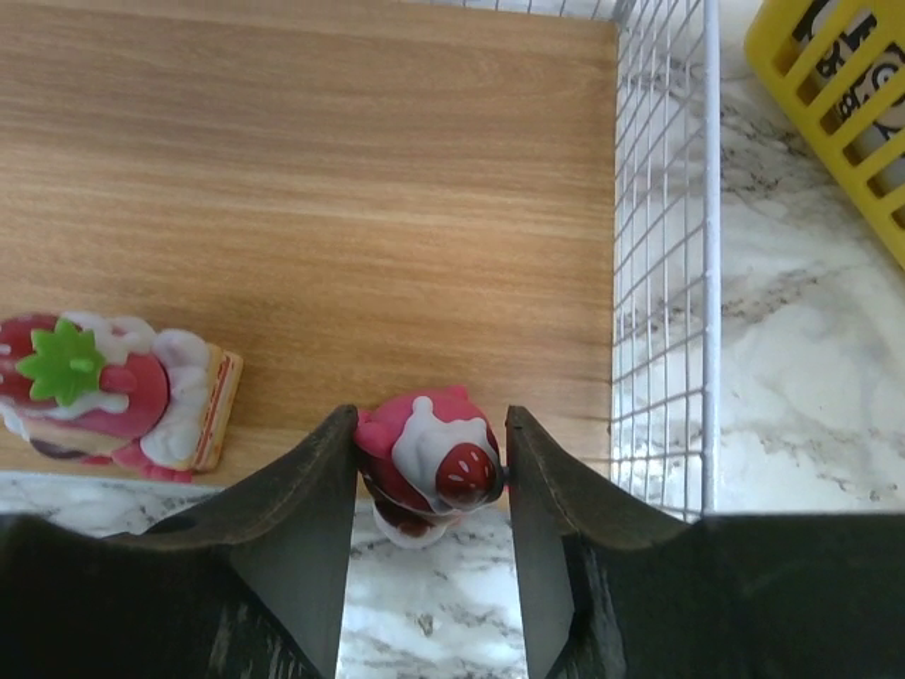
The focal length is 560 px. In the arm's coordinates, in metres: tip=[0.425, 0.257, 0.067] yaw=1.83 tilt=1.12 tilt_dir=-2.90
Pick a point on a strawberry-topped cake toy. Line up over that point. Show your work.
Strawberry-topped cake toy: at (429, 460)
Spot straight below the gripper: (433, 415)
Gap right in the picture ~ -0.001 m
Gap up in the picture ~ -0.012 m
Picture right, in the arm's axes = (cos(yaw), sin(yaw)) = (cos(1.83), sin(1.83)) = (-0.256, 0.967)
Picture up, in the arm's axes = (-sin(yaw), cos(yaw)) = (-0.967, -0.256)
Move = gap right * picture right + gap up * picture up = -0.001 * (-0.256, 0.967) + (-0.012) * (-0.967, -0.256) = (0.012, 0.002) m
Goal = tip + move = (0.425, 0.257) + (0.012, 0.002) = (0.437, 0.259) m
Distance to move = sqrt(0.012**2 + 0.002**2) = 0.012 m
Lined up before moving (within 0.02 m)? 0.012 < 0.02, so yes
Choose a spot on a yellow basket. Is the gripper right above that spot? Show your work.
Yellow basket: at (827, 57)
Spot straight below the gripper: (433, 415)
Gap right in the picture ~ 0.133 m
Gap up in the picture ~ 0.121 m
Picture right, in the arm's axes = (cos(yaw), sin(yaw)) = (cos(1.83), sin(1.83)) = (-0.256, 0.967)
Picture up, in the arm's axes = (-sin(yaw), cos(yaw)) = (-0.967, -0.256)
Move = gap right * picture right + gap up * picture up = 0.133 * (-0.256, 0.967) + 0.121 * (-0.967, -0.256) = (-0.151, 0.098) m
Goal = tip + move = (0.425, 0.257) + (-0.151, 0.098) = (0.274, 0.355) m
Distance to move = sqrt((-0.151)**2 + 0.098**2) = 0.180 m
Lined up (within 0.02 m)? 0.180 >= 0.02, so no
